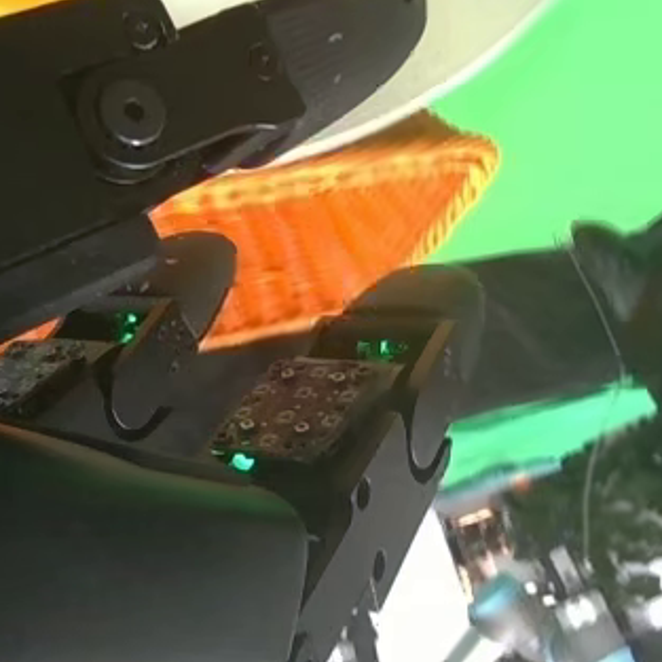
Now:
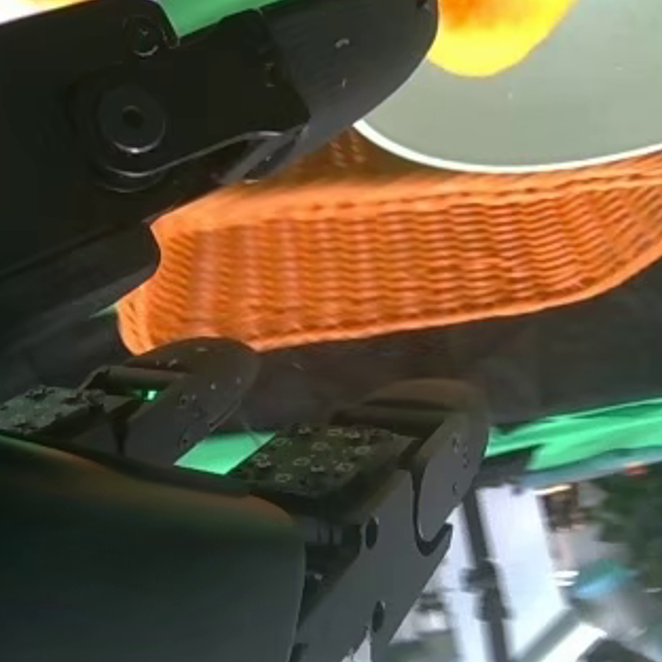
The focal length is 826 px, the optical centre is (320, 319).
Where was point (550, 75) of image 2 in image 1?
hidden
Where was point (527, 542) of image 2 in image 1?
[431, 567]
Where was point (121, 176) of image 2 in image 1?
on the gripper
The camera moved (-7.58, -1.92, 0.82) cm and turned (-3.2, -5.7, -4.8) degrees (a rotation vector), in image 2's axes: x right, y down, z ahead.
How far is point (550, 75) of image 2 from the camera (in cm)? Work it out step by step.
Match in image 1: hidden, so can't triangulate
Estimated depth ~ 27.2 cm
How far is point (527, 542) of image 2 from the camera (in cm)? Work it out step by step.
Match in image 1: (431, 567)
Lens distortion: small
With the camera's turn undone = (431, 567) rotated by (3.2, 5.7, 4.8) degrees = (494, 533)
Parallax in x = 494 - 527 = -33 px
Pixels from centre = 494 - 320 = 174 px
Depth = (focal length * move right - pixels from centre * move ahead) / parallax = (826 * (-7.58) - 174 * 0.82) / (-33) = (-6261.08 - 142.68) / (-33) = -6403.76 / (-33) = 194.1 cm
